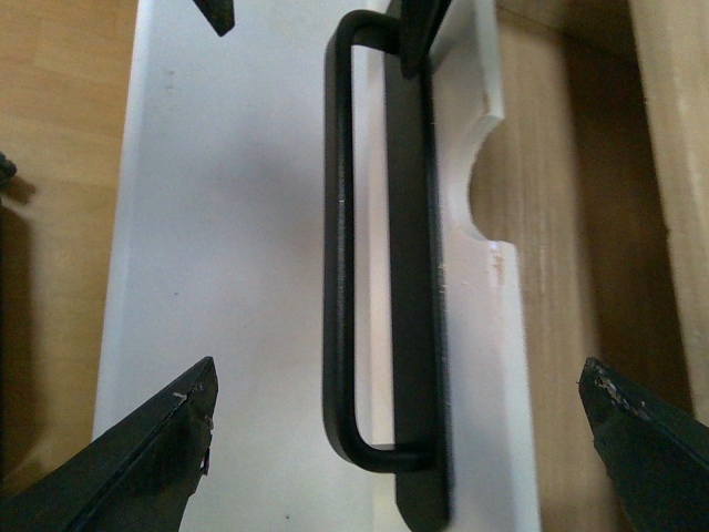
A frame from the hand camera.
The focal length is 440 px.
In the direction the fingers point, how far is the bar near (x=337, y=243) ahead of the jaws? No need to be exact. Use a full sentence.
The axial distance from the jaws to the bar near (x=337, y=243) is 0.05 m.
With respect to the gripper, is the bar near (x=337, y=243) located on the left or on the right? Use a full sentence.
To bring the tool in line with the bar near (x=337, y=243), nudge it left.
